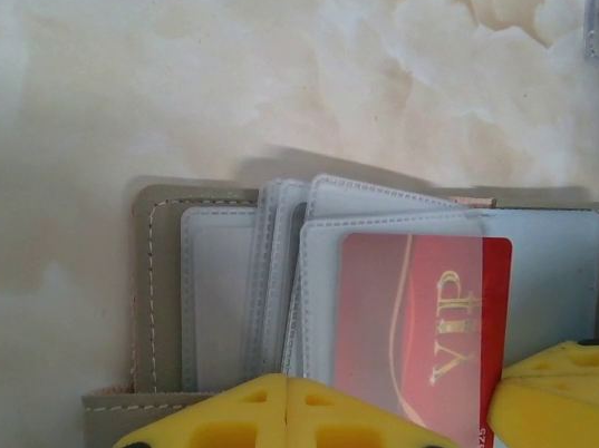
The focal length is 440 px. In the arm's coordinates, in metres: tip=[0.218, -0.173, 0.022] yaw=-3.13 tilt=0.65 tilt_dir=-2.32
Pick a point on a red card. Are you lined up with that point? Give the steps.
Red card: pixel (496, 324)
Where the gripper would land if lowered vertically: (261, 381)
Gap right in the picture ~ 0.062 m
Gap up in the picture ~ 0.011 m
Picture right, in the arm's axes = (cos(yaw), sin(yaw)) = (cos(-3.13), sin(-3.13)) = (-1.000, -0.012)
Picture up, in the arm's axes = (-sin(yaw), cos(yaw)) = (0.012, -1.000)
Move = gap right * picture right + gap up * picture up = 0.062 * (-1.000, -0.012) + 0.011 * (0.012, -1.000) = (-0.062, -0.012) m
Goal = tip + move = (0.218, -0.173) + (-0.062, -0.012) = (0.156, -0.185) m
Length of the move = sqrt((-0.062)**2 + (-0.012)**2) = 0.063 m
Lined up (within 0.02 m)? 0.063 >= 0.02, so no
